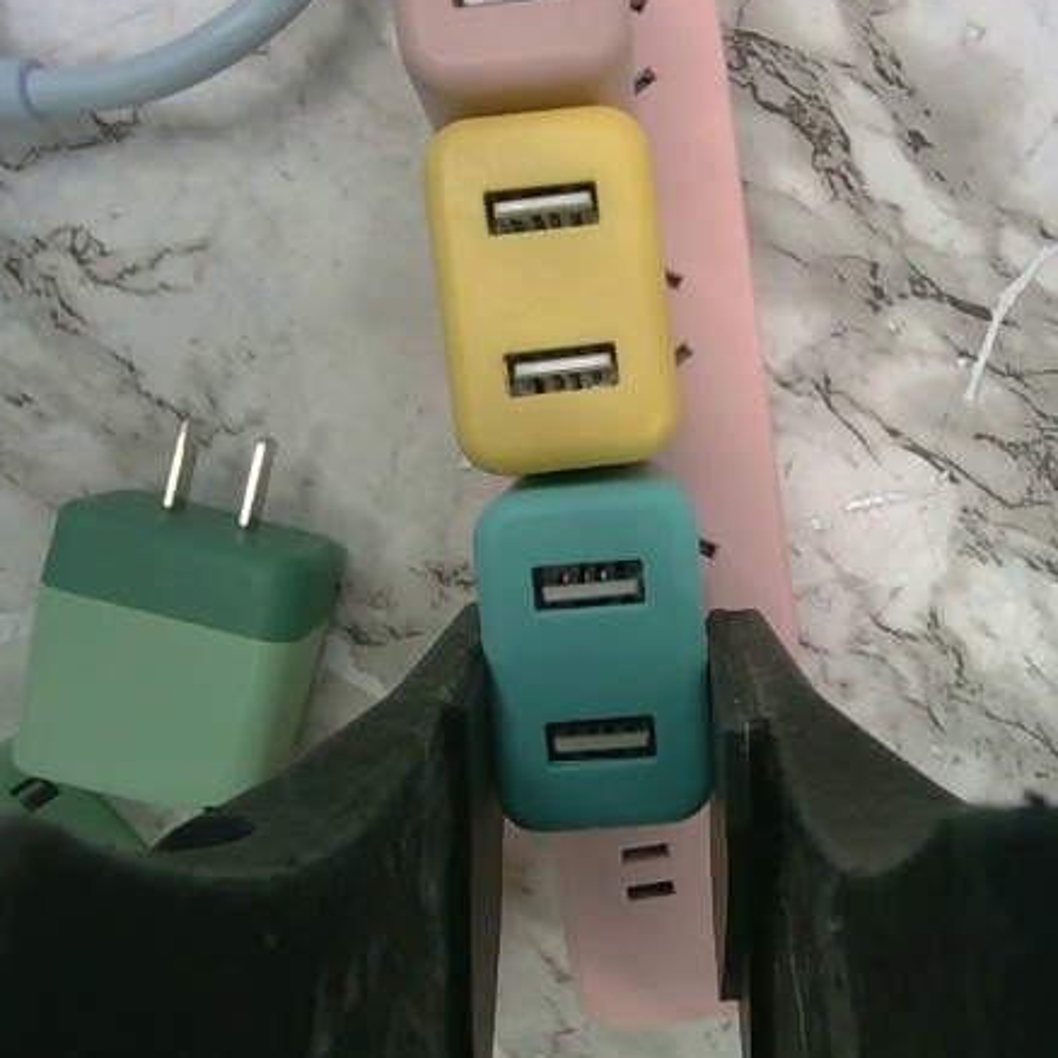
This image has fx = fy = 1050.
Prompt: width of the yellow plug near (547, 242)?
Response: 2.4 centimeters

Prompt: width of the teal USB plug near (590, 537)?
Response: 2.5 centimeters

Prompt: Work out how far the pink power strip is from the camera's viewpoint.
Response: 17.4 centimeters

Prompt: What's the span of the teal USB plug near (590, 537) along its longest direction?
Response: 4.1 centimeters

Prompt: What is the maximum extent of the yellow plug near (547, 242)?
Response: 3.9 centimeters

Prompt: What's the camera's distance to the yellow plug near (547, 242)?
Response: 11.3 centimeters

